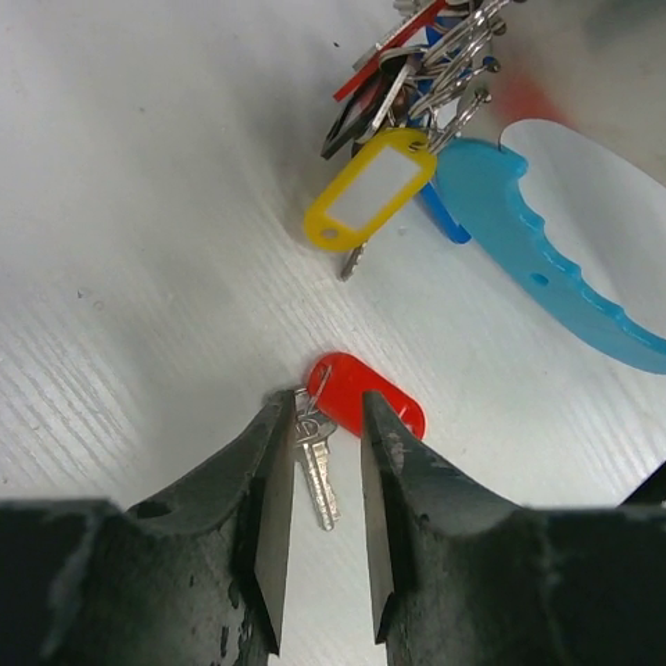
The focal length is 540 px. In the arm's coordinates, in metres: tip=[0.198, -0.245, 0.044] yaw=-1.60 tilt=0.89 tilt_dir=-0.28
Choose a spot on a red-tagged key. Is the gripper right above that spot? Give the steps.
Red-tagged key: at (340, 380)
Where the gripper would land: (298, 387)
Offset right in the image: about 0.014 m
Offset up in the image: about 0.002 m
Image right, in the arm's axes = (cos(yaw), sin(yaw)) = (cos(-1.60), sin(-1.60)) = (-0.029, -1.000)
Image up, in the arm's axes = (-sin(yaw), cos(yaw)) = (1.000, -0.029)
Move = offset right * image right + offset up * image up = 0.014 * (-0.029, -1.000) + 0.002 * (1.000, -0.029) = (0.002, -0.014) m
Goal = tip + move = (0.198, -0.245) + (0.002, -0.014) = (0.200, -0.259) m
Length of the move = sqrt(0.002^2 + (-0.014)^2) = 0.014 m
Lined up (within 0.02 m)? 0.014 < 0.02, so yes
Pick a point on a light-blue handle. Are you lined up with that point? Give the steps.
Light-blue handle: at (479, 176)
Where the gripper would land: (298, 387)
Offset right in the image: about 0.044 m
Offset up in the image: about 0.063 m
Image right, in the arm's axes = (cos(yaw), sin(yaw)) = (cos(-1.60), sin(-1.60)) = (-0.029, -1.000)
Image up, in the arm's axes = (-sin(yaw), cos(yaw)) = (1.000, -0.029)
Move = offset right * image right + offset up * image up = 0.044 * (-0.029, -1.000) + 0.063 * (1.000, -0.029) = (0.062, -0.046) m
Goal = tip + move = (0.198, -0.245) + (0.062, -0.046) = (0.260, -0.291) m
Length of the move = sqrt(0.062^2 + (-0.046)^2) = 0.077 m
Lined up (within 0.02 m)? 0.077 >= 0.02, so no
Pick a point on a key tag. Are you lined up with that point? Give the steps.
Key tag: at (391, 167)
Where the gripper would land: (298, 387)
Offset right in the image: about 0.018 m
Offset up in the image: about 0.065 m
Image right, in the arm's axes = (cos(yaw), sin(yaw)) = (cos(-1.60), sin(-1.60)) = (-0.029, -1.000)
Image up, in the arm's axes = (-sin(yaw), cos(yaw)) = (1.000, -0.029)
Move = offset right * image right + offset up * image up = 0.018 * (-0.029, -1.000) + 0.065 * (1.000, -0.029) = (0.064, -0.020) m
Goal = tip + move = (0.198, -0.245) + (0.064, -0.020) = (0.262, -0.265) m
Length of the move = sqrt(0.064^2 + (-0.020)^2) = 0.067 m
Lined up (within 0.02 m)? 0.067 >= 0.02, so no
